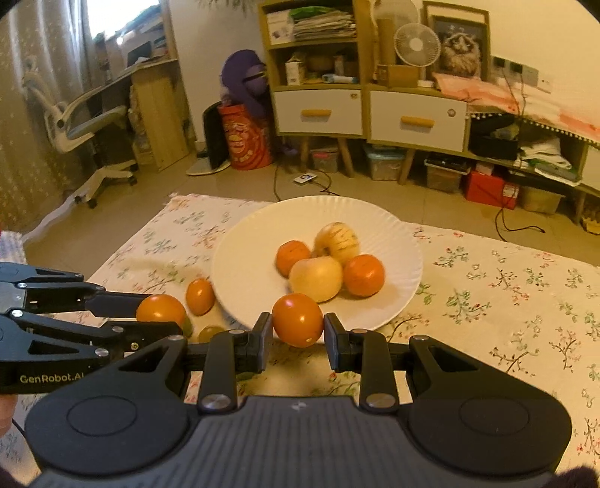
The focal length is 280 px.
Question: Check whether the distance from the camera to the point at (510, 285) is below 12cm.
Answer: No.

Question: Need depth of the point at (168, 67) from the camera. I need it in centimeters. Use a full sentence.
Answer: In camera coordinates, the point at (168, 67) has a depth of 133.7cm.

Question: From where this photo was taken, how far away is the point at (327, 132)? I need it in centimeters. Use a full sentence.
Answer: From the viewpoint of this photo, the point at (327, 132) is 102.9cm away.

Question: Estimate how far from the lens the point at (387, 277) is. I need it in centimeters. Use a full sentence.
Answer: Looking through the camera, the point at (387, 277) is about 25.8cm away.

Question: Which is the far one, the point at (169, 260) or the point at (153, 196)? Use a full sentence.
Answer: Of the point at (169, 260) and the point at (153, 196), the one sitting further away is the point at (153, 196).

Question: Along the viewing direction, how far away is the point at (206, 28)? I need it in centimeters. Use a full sentence.
Answer: The point at (206, 28) appears at a camera distance of 110.1cm.

